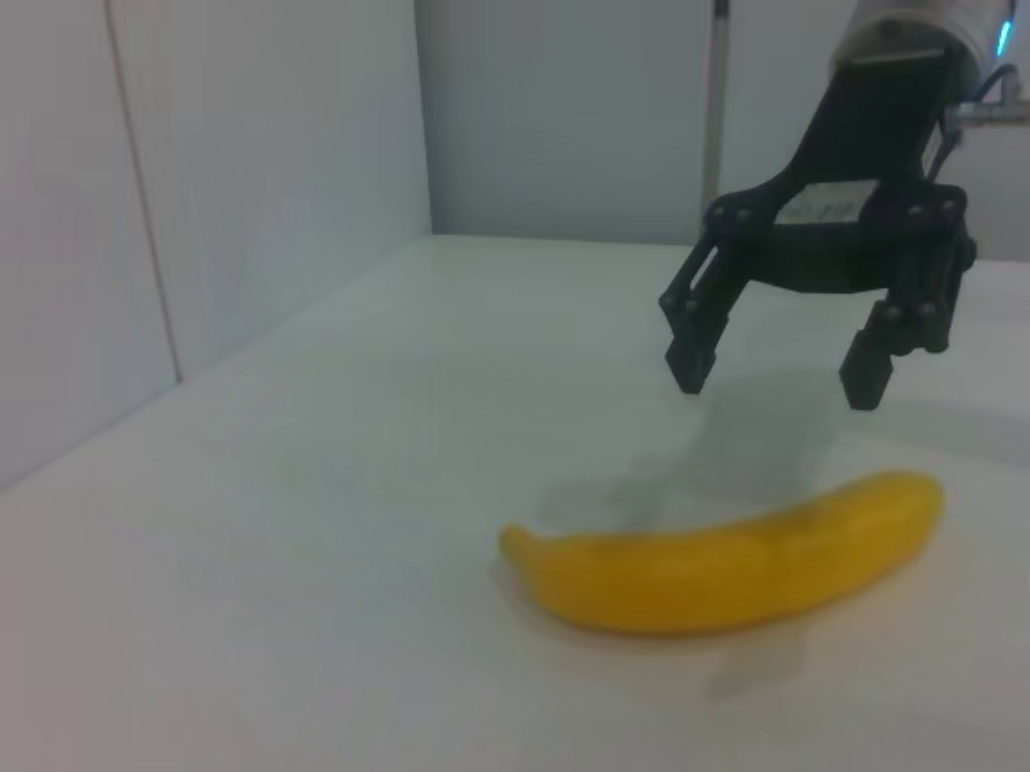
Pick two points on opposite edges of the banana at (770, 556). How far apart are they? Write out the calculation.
Actual span ≈ 15.9 cm
Opposite edges: (527, 591), (932, 533)
Apparent span = √((932 − 527)² + (591 − 533)²) = 409 px
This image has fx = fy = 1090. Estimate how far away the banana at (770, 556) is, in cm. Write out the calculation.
Depth = focal length × actual span / apparent span = 1090 × 15.9 / 409 = 42.4 cm
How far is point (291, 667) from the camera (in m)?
0.399
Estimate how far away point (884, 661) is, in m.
0.378
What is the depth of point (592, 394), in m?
0.598
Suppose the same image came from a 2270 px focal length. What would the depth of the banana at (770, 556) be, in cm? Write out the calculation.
Depth = focal length × actual span / apparent span = 2270 × 15.9 / 409 = 88.2 cm
